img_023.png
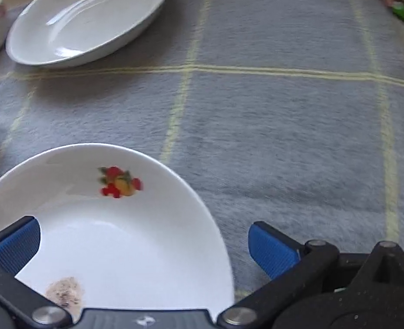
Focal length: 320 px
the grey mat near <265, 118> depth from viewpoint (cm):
20.9
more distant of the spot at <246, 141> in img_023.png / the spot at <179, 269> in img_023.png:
spot at <246, 141> in img_023.png
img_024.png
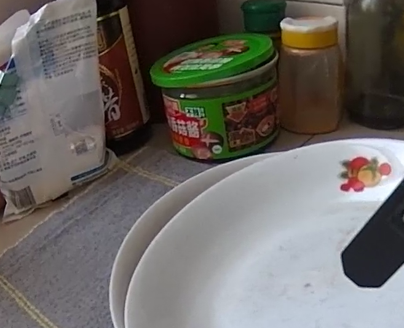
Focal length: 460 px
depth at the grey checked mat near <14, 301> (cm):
28.3
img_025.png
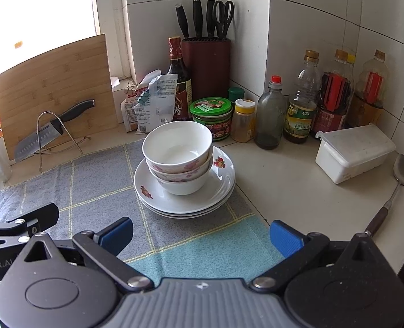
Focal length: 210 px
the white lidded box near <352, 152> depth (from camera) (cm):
36.8
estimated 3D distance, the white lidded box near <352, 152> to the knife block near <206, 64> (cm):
41.4
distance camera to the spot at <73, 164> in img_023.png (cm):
18.5
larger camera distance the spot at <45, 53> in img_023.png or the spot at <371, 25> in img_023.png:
spot at <45, 53> in img_023.png
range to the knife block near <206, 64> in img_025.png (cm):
51.4
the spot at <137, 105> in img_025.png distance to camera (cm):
52.0
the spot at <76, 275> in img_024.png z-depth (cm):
29.2
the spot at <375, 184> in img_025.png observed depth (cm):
39.4
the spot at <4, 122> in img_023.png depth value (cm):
25.5
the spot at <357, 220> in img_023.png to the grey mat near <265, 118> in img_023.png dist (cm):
8.8
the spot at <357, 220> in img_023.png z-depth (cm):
16.5
